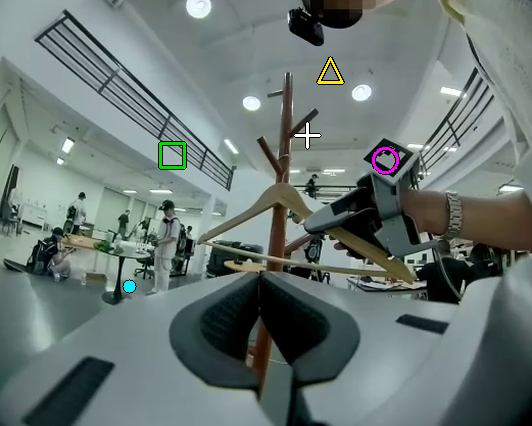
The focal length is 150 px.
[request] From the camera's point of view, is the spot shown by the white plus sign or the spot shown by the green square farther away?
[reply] the spot shown by the white plus sign
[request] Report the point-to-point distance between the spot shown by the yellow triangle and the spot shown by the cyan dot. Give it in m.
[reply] 7.37 m
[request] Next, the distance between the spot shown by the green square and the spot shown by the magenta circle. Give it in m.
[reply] 4.08 m
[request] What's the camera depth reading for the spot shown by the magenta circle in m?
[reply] 0.18 m
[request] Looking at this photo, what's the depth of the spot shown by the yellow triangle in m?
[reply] 3.34 m
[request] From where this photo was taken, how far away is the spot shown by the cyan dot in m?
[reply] 2.23 m
